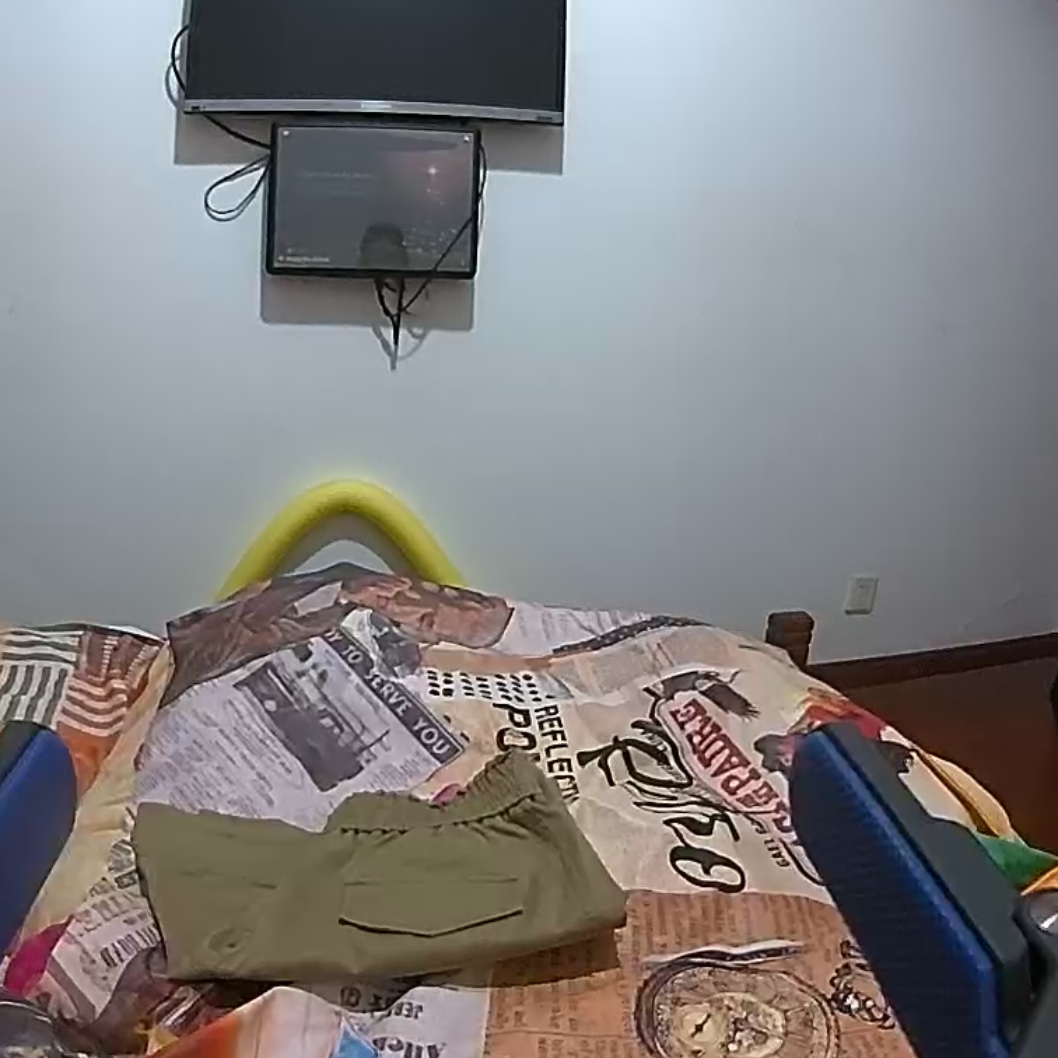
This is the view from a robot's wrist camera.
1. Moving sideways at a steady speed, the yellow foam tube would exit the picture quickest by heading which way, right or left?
left
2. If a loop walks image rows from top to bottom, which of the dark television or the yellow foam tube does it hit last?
the yellow foam tube
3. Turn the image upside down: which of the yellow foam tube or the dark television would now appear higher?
the yellow foam tube
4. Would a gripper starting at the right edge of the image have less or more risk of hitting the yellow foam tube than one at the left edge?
less
